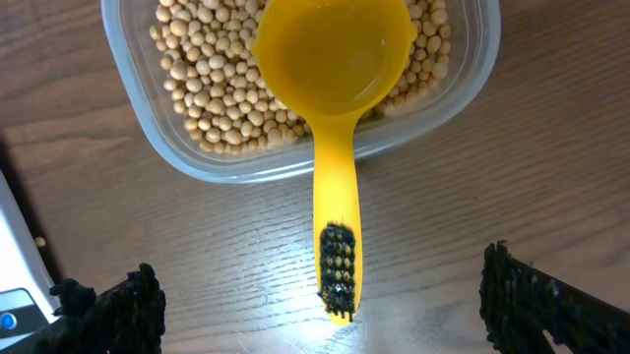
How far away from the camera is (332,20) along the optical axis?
0.467 feet

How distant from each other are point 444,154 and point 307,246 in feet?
0.371

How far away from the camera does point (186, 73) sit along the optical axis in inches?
6.12

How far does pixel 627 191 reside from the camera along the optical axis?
21.0 cm

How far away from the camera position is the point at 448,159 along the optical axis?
0.696ft

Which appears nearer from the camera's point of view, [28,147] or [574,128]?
[574,128]

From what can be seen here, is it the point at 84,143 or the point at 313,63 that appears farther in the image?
the point at 84,143

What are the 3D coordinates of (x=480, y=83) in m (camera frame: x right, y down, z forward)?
(0.071, -0.039, 0.134)

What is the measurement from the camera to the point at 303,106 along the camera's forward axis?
5.54 inches

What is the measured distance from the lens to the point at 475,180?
21.4 centimetres

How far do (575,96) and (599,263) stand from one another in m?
0.118

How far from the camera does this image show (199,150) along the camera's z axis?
0.153 metres

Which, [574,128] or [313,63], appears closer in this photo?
[313,63]

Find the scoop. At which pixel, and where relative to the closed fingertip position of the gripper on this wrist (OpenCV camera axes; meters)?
(335,147), offset (0.010, -0.047, 0.043)

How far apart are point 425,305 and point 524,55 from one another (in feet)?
0.595

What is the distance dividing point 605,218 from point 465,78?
0.170m

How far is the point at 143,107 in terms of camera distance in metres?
0.142

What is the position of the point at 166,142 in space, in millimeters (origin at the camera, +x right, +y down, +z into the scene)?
(-66, -15, 145)
